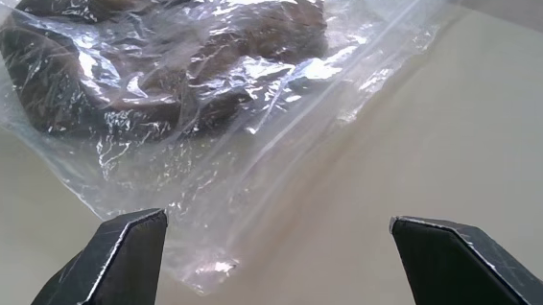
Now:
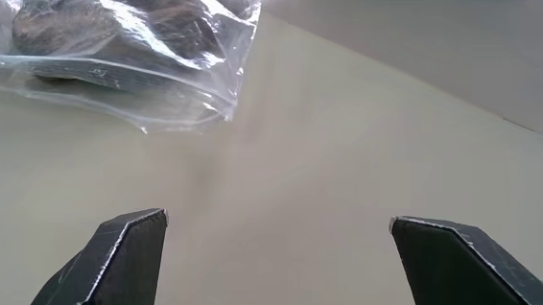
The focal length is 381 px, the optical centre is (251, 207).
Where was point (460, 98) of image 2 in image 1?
out of view
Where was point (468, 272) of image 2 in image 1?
on the gripper
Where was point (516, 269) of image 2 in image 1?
on the gripper
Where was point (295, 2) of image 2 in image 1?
out of view
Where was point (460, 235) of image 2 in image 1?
on the gripper
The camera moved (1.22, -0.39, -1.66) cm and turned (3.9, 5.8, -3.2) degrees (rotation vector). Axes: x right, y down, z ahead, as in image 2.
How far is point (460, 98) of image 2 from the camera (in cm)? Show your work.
In image 1: out of view, so can't triangulate
Depth ~ 27.0 cm
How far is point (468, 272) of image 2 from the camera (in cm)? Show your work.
In image 1: it moves with the camera, so can't triangulate
Depth ~ 7.0 cm
